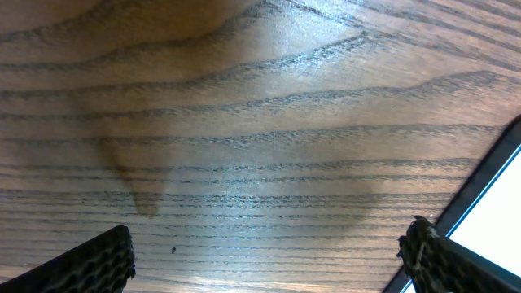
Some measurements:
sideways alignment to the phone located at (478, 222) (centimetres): 10.4 to the right
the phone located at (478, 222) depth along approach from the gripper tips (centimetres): 2.6
